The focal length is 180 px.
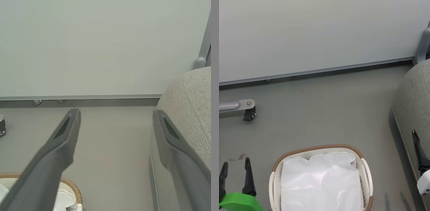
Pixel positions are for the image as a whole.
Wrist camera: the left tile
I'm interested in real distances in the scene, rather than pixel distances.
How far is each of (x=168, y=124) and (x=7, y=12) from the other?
639 millimetres

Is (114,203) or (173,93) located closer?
(173,93)

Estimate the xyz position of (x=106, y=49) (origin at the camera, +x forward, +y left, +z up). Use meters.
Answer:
(0.616, -0.005, 0.191)

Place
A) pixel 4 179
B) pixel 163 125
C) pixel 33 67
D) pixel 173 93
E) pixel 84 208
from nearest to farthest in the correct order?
pixel 163 125
pixel 173 93
pixel 4 179
pixel 84 208
pixel 33 67

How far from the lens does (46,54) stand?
2.090ft

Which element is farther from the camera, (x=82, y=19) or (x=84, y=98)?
(x=84, y=98)

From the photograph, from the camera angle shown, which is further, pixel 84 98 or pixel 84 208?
pixel 84 98

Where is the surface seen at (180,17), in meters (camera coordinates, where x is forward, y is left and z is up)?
(0.537, -0.231, 0.269)

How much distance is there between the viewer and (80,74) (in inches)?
26.94

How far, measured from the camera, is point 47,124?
747mm

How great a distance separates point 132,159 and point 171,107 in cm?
30.9

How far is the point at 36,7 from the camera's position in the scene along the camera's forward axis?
53.8 centimetres

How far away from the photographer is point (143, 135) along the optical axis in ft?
2.19

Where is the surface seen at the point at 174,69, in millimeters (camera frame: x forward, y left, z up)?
(653, -253, 130)

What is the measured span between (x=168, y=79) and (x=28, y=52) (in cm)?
51.9

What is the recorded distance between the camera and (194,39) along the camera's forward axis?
1.897ft

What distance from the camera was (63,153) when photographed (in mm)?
84

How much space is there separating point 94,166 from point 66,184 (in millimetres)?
197

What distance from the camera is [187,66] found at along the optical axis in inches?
25.31

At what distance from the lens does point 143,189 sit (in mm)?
524

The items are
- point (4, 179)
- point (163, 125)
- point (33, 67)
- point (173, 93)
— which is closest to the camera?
point (163, 125)

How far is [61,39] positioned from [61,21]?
61 mm

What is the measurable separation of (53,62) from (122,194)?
48.9 centimetres
